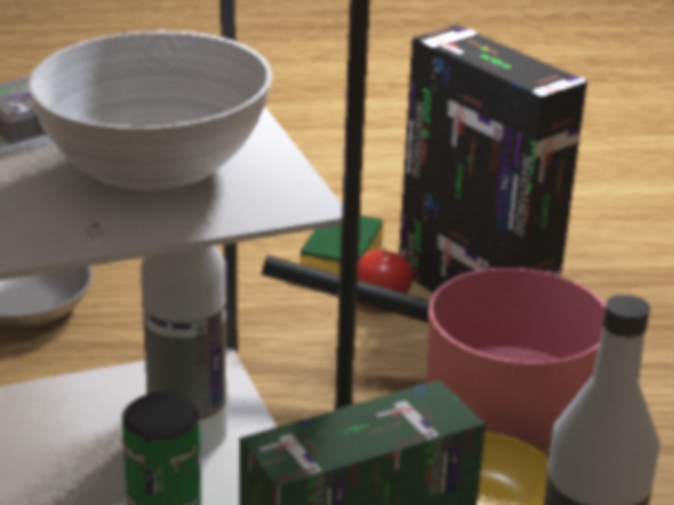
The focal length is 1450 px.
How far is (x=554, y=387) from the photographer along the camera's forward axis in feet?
4.481

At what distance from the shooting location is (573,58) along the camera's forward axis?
87.22 inches

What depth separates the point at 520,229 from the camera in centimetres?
148.2

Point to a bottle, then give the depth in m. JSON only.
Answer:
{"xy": [596, 495], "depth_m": 1.083}

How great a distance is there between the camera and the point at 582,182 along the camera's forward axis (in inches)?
73.53

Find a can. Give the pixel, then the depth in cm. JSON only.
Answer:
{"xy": [163, 468], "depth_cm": 119.3}

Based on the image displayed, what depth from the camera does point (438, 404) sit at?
1.069 meters

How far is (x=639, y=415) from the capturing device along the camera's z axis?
1.071 m

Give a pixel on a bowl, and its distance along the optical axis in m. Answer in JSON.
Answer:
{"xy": [151, 96], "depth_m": 1.214}

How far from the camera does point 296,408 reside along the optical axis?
1433 millimetres
